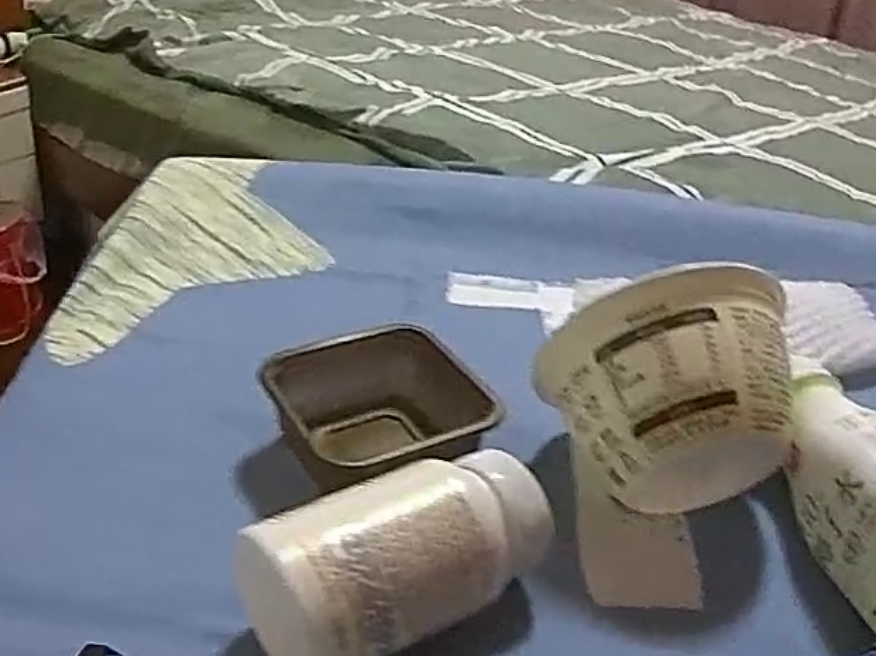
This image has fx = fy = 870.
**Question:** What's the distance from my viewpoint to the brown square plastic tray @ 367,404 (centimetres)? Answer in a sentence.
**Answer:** The brown square plastic tray @ 367,404 is at a depth of 32.8 centimetres.

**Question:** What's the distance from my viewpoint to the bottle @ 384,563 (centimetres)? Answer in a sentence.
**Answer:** The bottle @ 384,563 is at a depth of 21.8 centimetres.

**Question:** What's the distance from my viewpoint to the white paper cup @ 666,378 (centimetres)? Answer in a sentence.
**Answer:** The white paper cup @ 666,378 is at a depth of 26.1 centimetres.

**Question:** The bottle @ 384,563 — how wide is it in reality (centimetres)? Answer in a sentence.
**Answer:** To fit around the bottle @ 384,563, the fingers should spread 4.4 centimetres.

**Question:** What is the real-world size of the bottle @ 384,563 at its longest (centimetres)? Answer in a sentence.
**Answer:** The estimated length of the bottle @ 384,563 is 9.0 centimetres.

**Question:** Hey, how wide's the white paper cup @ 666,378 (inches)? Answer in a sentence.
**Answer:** For the white paper cup @ 666,378, the width is 3.0 inches.

